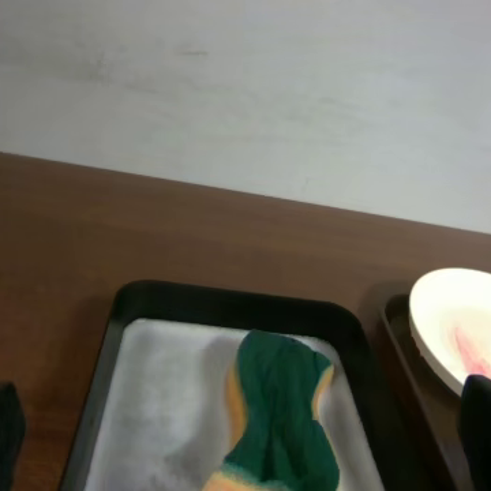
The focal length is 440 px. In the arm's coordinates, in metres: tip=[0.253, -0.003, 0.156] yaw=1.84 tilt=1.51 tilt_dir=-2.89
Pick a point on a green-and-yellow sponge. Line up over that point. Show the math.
Green-and-yellow sponge: at (280, 457)
Spot straight below the gripper: below the picture
Offset right in the picture ≈ 0.049 m
Offset up in the picture ≈ 0.087 m
Picture right, in the arm's axes = (cos(yaw), sin(yaw)) = (cos(1.84), sin(1.84)) = (-0.266, 0.964)
Picture up, in the arm's axes = (-sin(yaw), cos(yaw)) = (-0.964, -0.266)
Move = offset right × picture right + offset up × picture up = 0.049 × (-0.266, 0.964) + 0.087 × (-0.964, -0.266) = (-0.097, 0.024) m
Goal = tip + move = (0.253, -0.003) + (-0.097, 0.024) = (0.156, 0.021) m
Length of the move = √((-0.097)² + 0.024²) = 0.100 m
Already lined up (within 0.02 m)? 0.100 ≥ 0.02, so no
